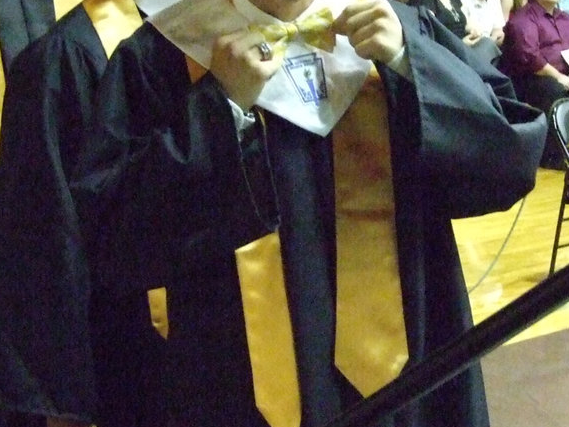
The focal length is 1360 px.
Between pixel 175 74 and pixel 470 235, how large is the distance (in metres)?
4.65

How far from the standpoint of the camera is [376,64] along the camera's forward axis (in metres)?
1.73

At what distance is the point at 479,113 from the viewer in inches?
67.3

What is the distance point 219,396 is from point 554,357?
2.75 metres

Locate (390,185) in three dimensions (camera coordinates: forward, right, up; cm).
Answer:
(176, 14, 4)

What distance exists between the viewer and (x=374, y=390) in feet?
5.60

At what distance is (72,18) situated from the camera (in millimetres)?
1939

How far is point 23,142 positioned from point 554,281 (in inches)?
32.7

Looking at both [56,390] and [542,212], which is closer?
[56,390]

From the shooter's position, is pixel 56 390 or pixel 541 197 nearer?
pixel 56 390

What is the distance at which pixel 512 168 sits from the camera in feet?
5.72

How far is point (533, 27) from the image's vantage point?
7780 millimetres

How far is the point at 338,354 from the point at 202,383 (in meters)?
0.18

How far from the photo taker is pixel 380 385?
1.73 m

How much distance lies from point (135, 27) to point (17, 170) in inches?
11.4

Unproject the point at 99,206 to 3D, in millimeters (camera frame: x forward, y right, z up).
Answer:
(1733, -233, 9)

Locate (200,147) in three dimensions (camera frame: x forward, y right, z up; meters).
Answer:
(1.66, -0.10, 0.08)

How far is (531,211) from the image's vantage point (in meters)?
6.78

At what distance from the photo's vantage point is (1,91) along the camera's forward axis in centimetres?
235

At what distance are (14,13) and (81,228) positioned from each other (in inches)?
30.4
